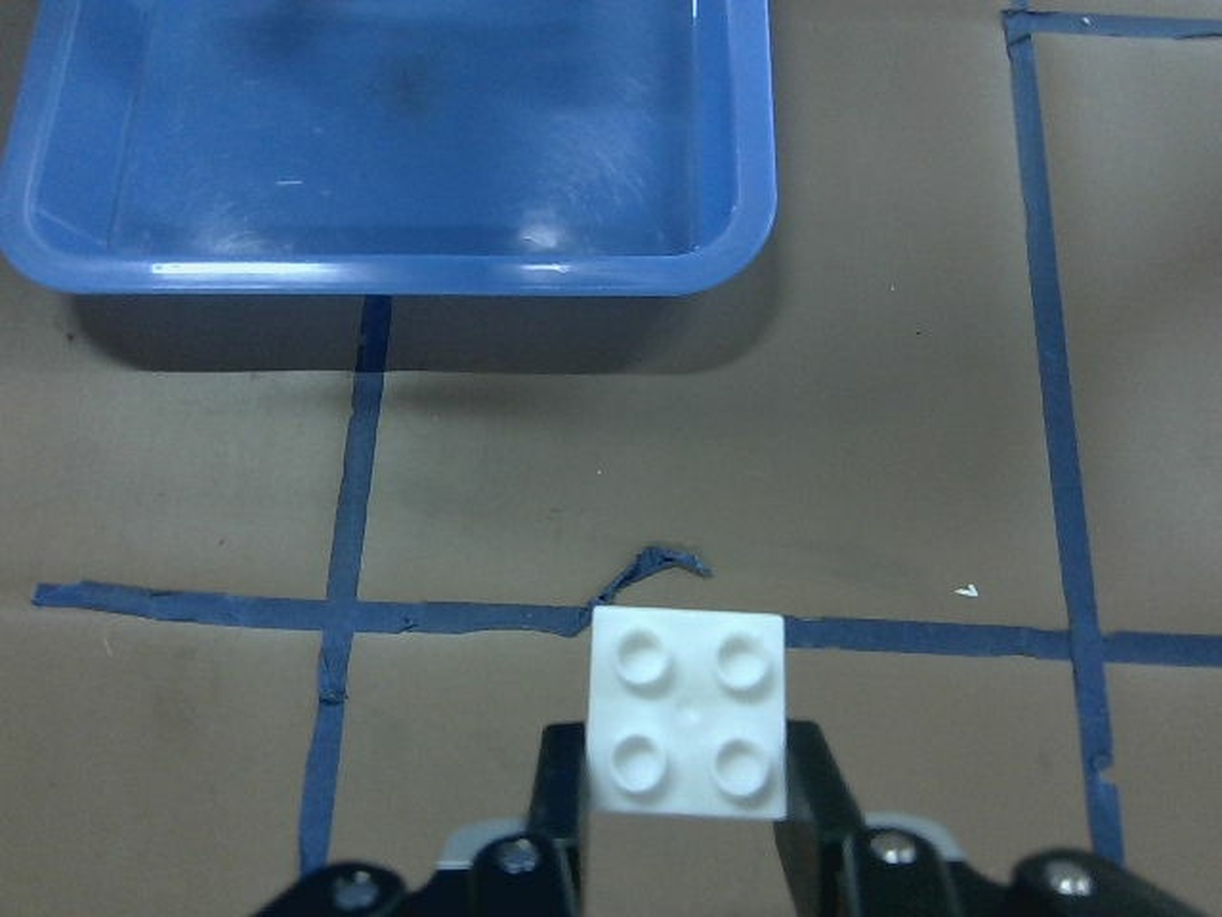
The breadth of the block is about 0.031 m.
